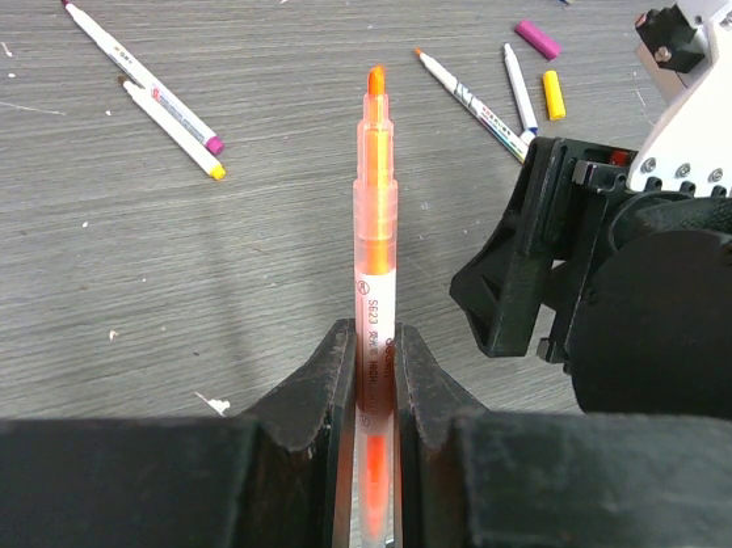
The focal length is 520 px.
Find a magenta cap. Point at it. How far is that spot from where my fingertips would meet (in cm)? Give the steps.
Where the fingertips would meet: at (370, 333), depth ≈ 14.9 cm
Magenta cap: at (525, 29), depth ≈ 42.3 cm
Forward = object depth - fingertip depth = 42.3 - 14.9 = 27.4 cm
Right of the fingertips ≈ 12.4 cm
Down from the fingertips ≈ -22.1 cm
Distance = √(forward² + right² + down²) = √(27.4² + 12.4² + (-22.1)²) = 37.3 cm
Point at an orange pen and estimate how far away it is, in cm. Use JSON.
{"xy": [375, 188], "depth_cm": 11.3}
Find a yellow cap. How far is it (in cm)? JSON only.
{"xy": [556, 112], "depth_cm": 40.8}
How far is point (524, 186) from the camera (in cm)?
22.2
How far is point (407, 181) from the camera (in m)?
0.36
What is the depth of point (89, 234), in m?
0.29
